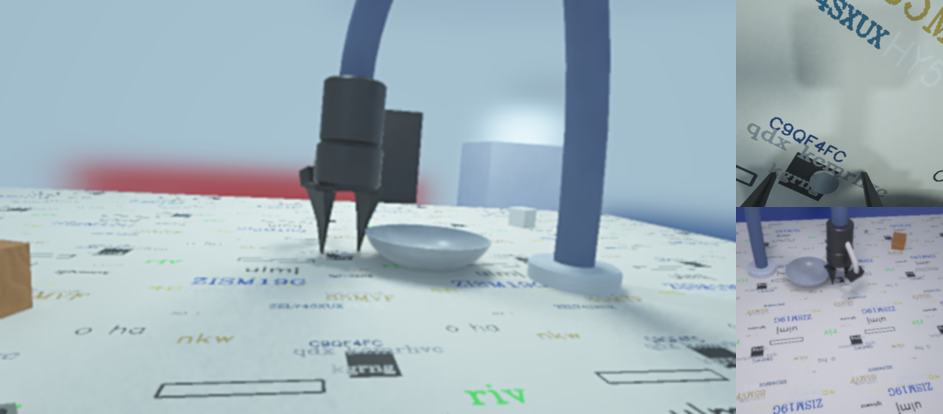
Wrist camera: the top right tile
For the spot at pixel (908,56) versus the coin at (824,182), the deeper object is the coin at (824,182).
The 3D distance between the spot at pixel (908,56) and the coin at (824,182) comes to 3 inches.
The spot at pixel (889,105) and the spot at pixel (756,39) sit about 3 inches from each other.
